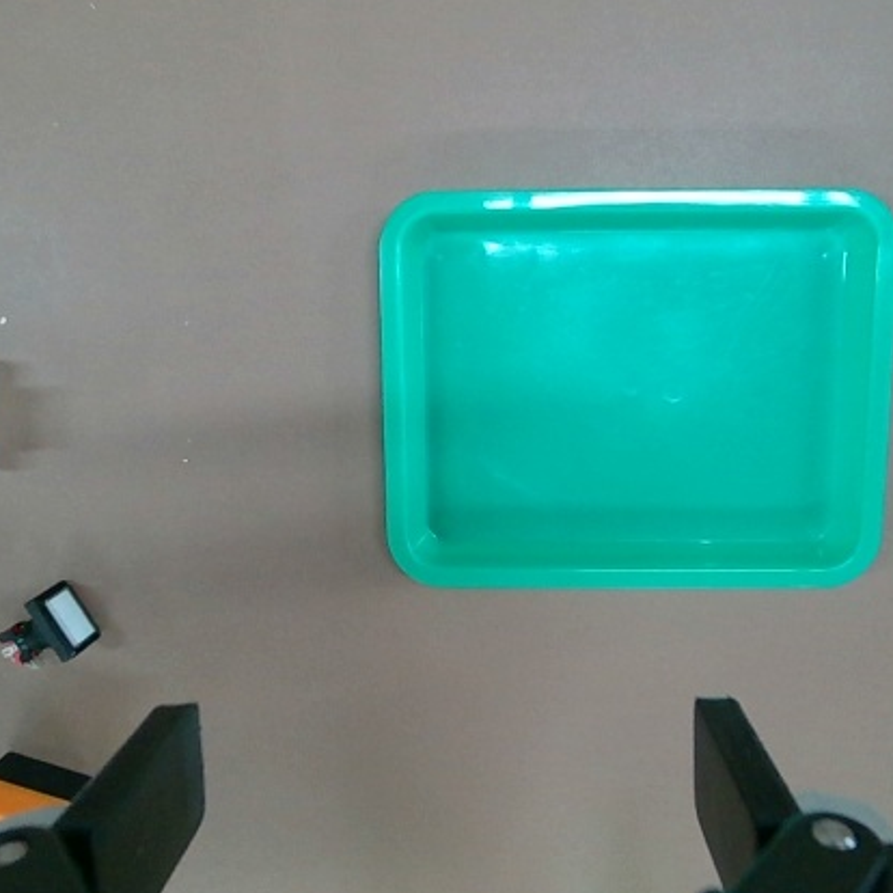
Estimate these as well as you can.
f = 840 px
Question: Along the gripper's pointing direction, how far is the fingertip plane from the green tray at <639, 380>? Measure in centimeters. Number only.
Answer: 41.0

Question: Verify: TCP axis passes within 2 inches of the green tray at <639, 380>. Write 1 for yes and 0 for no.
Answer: 0

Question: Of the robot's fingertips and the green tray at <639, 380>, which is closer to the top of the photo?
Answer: the green tray at <639, 380>

